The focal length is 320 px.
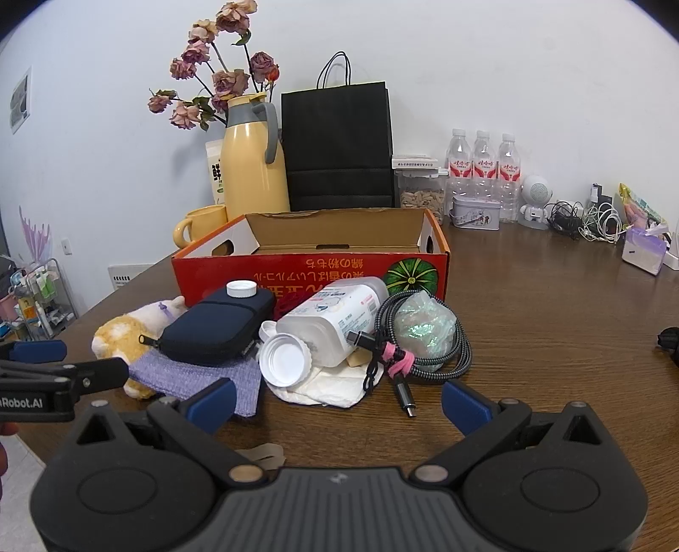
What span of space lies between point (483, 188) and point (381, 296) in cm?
56.4

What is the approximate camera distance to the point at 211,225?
0.619 m

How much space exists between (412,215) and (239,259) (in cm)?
30.1

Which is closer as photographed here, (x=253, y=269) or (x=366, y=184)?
(x=253, y=269)

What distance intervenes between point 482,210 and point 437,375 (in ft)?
1.706

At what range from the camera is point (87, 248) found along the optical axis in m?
1.130

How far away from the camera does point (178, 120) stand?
0.553 m

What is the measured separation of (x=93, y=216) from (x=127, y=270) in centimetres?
31.7

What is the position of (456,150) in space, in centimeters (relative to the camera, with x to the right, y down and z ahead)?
(28.3, -37.6, 66.0)

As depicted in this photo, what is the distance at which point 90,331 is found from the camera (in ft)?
1.157

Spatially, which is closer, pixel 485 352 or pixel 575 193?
pixel 485 352

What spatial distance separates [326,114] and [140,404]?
0.664m

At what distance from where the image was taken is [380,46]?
22.94 inches

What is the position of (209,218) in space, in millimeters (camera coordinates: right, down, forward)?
(-276, -187, 611)

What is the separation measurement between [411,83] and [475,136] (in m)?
0.208

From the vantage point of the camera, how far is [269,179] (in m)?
0.589

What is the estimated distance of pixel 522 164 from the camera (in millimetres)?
646

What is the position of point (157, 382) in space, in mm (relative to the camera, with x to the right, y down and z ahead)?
(-124, 52, 184)

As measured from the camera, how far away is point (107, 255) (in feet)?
3.653

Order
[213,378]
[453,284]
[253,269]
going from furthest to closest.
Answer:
[453,284] > [253,269] > [213,378]

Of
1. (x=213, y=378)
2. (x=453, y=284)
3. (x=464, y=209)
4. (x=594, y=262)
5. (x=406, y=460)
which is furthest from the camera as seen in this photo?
(x=464, y=209)

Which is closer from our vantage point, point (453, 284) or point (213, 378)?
point (213, 378)

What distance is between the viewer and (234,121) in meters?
0.541
